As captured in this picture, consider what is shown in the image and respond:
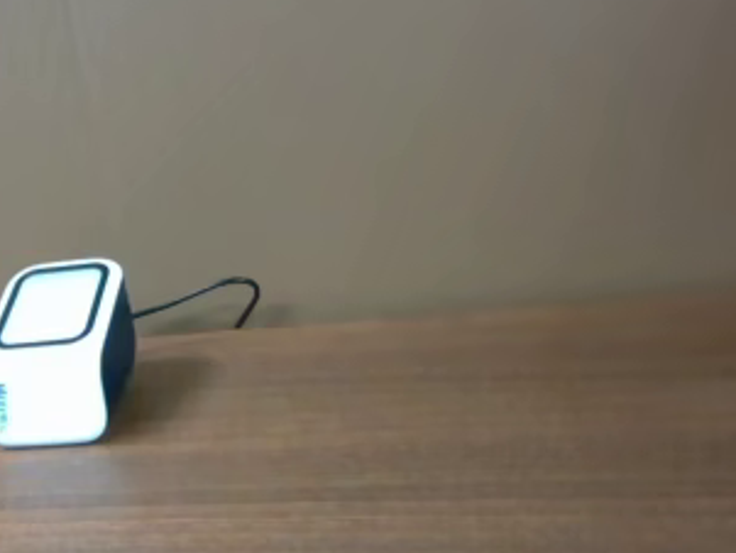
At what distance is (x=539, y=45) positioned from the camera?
0.57 metres

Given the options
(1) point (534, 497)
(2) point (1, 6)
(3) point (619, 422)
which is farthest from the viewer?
(2) point (1, 6)

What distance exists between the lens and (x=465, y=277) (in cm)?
63.7

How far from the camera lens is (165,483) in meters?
0.45

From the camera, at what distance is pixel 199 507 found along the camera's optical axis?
0.42 meters

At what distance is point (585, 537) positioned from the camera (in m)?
0.38

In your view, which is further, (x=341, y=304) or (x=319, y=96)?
(x=341, y=304)

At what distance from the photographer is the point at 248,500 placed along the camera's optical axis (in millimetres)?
424

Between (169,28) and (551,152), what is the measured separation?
0.946ft

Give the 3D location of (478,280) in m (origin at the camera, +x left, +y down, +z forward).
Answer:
(-0.083, 0.004, 0.638)

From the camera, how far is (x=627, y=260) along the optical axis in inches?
24.84

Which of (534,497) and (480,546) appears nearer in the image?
(480,546)

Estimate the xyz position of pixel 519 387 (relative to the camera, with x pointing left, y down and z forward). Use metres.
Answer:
(-0.094, 0.071, 0.514)

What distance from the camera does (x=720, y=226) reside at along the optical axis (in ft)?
2.04

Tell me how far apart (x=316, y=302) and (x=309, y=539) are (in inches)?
11.02

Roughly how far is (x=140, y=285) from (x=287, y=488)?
279 mm

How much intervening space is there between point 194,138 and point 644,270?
0.35m

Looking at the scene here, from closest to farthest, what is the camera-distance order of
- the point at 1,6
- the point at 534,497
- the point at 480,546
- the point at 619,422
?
1. the point at 480,546
2. the point at 534,497
3. the point at 619,422
4. the point at 1,6

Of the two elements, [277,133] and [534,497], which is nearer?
[534,497]

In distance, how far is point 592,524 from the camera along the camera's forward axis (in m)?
0.39

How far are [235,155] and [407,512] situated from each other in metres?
0.32

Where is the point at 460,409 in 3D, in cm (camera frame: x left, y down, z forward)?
(-5.5, 8.2, 49.4)

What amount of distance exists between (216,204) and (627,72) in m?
0.31
